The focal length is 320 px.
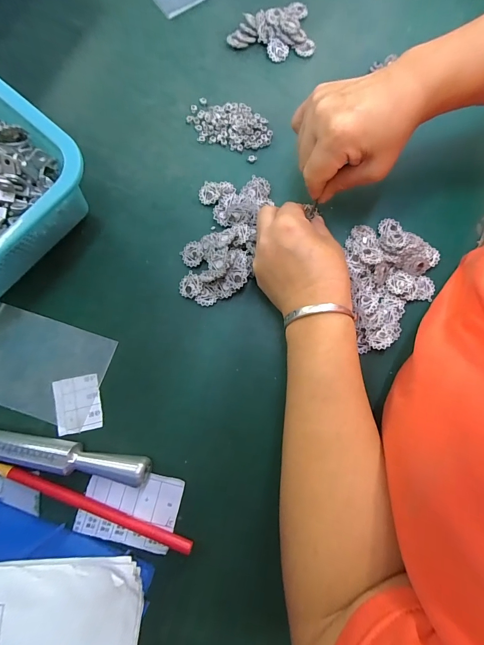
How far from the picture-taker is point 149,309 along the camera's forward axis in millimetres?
302

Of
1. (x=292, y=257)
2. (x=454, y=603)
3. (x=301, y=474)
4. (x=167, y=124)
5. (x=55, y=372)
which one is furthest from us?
(x=167, y=124)

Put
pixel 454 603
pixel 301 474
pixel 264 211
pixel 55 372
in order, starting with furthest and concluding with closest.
pixel 55 372, pixel 264 211, pixel 301 474, pixel 454 603

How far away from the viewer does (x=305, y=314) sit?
0.23 m

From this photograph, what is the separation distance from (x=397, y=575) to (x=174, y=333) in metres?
0.23

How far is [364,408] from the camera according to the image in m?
0.21

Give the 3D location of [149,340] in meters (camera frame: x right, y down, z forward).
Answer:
(-0.080, 0.015, 0.300)

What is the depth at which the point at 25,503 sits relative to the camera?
0.915 ft

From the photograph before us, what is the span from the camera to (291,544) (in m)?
0.19

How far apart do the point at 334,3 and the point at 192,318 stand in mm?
399

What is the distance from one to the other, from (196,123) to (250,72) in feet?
0.29

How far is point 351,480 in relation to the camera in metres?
0.19

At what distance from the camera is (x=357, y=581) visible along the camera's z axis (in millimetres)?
166

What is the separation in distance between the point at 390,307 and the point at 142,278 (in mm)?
231

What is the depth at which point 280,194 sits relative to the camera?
0.32 m

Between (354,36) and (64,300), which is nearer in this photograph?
(64,300)

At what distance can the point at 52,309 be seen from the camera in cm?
30.6

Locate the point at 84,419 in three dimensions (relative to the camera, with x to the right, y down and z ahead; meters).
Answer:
(-0.130, 0.081, 0.289)

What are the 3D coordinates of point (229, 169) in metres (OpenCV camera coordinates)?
(-0.010, -0.158, 0.323)

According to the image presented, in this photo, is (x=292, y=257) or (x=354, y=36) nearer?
(x=292, y=257)

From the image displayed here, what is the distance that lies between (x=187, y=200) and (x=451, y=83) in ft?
0.78

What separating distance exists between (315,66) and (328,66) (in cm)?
1.5
